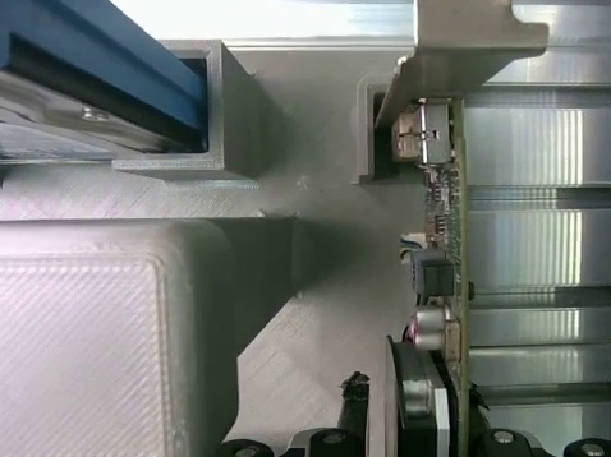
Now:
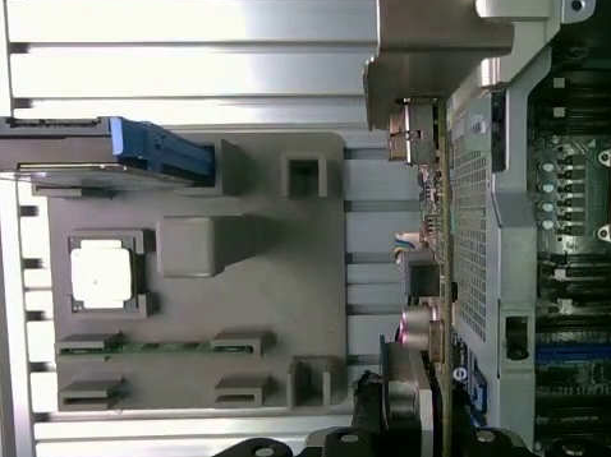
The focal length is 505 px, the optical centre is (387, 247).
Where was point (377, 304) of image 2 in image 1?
[521, 388]
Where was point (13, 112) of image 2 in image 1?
out of view
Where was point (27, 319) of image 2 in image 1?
out of view
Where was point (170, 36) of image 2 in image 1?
out of view
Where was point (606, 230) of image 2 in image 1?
out of view
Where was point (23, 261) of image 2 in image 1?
out of view
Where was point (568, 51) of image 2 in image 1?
out of view
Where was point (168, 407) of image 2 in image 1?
out of view
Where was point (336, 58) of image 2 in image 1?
out of view
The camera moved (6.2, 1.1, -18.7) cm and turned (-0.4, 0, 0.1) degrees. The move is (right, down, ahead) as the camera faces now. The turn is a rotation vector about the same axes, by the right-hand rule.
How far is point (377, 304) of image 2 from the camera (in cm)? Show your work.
Same point in image 1: (521, 388)
Lens distortion: small
Without the rotation = (521, 388) rotated by (0.4, 0, -0.1) degrees = (521, 384)
Shift in x = 521 − 377 = 144 px
Pixels from centre = 521 − 387 = 134 px
Depth = (focal length × move right − pixels from centre × move ahead) ÷ shift = (505 × 6.2 − 134 × (-18.7)) ÷ 144 = (3131 − (-2505.8)) ÷ 144 = 5636.8 ÷ 144 = 39.1 cm
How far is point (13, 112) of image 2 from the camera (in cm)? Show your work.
Same point in image 1: out of view, so can't triangulate
Estimated depth ≈ 37.2 cm
